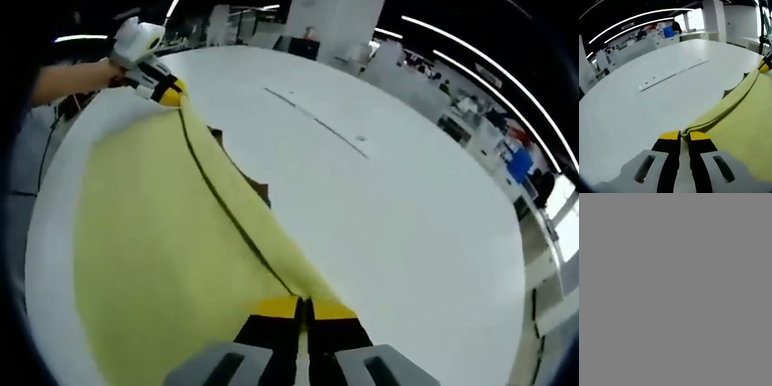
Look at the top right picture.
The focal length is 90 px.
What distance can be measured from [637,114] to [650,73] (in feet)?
0.645

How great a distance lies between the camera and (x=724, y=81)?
204 mm

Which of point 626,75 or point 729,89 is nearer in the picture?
point 729,89

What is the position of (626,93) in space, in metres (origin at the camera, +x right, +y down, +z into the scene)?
(-0.179, -0.012, 0.275)

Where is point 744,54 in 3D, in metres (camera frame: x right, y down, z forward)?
(0.379, -0.235, 0.317)

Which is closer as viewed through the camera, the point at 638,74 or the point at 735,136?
the point at 735,136

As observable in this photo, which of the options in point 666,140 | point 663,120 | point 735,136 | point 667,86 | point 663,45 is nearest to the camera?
point 666,140

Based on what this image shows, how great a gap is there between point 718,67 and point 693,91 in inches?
5.87

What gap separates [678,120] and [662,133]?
0.128ft

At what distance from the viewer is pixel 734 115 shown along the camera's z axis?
0.129 meters

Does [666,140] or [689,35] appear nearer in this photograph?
[666,140]

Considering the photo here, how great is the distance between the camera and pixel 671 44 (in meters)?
1.921

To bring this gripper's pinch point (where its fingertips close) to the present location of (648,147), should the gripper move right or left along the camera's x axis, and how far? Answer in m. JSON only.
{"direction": "left", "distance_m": 0.060}

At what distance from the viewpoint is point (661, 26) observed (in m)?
4.121

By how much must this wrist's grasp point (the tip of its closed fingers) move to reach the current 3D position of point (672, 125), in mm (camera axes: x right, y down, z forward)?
(-14, 6, 29)

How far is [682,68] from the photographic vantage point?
299 mm

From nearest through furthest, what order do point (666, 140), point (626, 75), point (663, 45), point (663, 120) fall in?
point (666, 140), point (663, 120), point (626, 75), point (663, 45)

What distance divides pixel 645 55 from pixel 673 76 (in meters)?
0.530

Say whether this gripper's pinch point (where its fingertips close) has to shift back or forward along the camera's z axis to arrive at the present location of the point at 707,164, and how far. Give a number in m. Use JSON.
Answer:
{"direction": "back", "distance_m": 0.079}

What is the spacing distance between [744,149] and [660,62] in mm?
441

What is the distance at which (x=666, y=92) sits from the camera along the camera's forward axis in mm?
225

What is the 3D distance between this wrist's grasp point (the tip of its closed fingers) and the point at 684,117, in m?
0.036

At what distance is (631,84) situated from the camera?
31.0 cm

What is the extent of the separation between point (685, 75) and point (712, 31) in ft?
13.823

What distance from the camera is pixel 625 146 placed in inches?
5.43

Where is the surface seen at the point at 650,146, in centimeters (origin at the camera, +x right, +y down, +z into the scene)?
(-4.7, 9.0, 13.1)

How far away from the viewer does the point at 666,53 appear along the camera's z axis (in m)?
0.512
